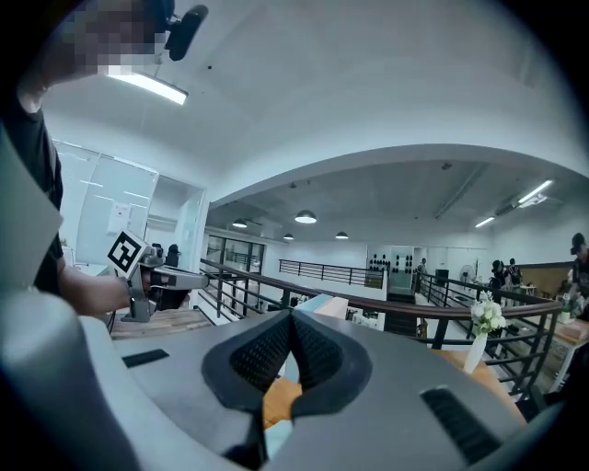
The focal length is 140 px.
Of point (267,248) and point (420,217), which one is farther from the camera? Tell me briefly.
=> Point (267,248), I'd say.
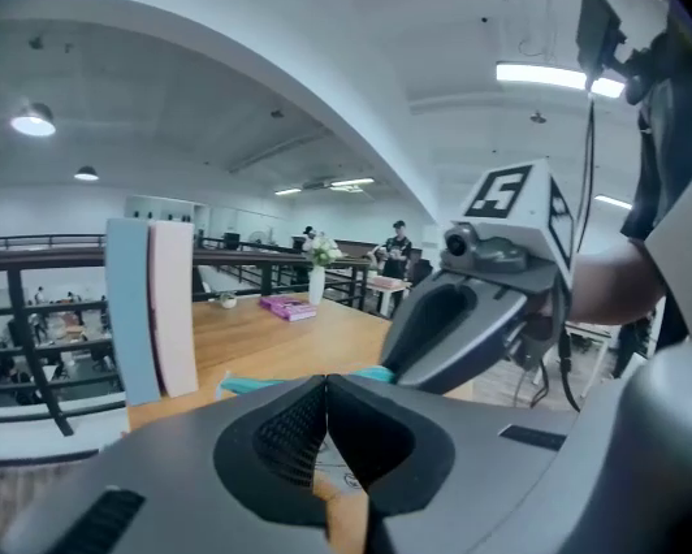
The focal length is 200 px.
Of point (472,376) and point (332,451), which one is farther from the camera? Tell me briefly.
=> Point (332,451), I'd say.
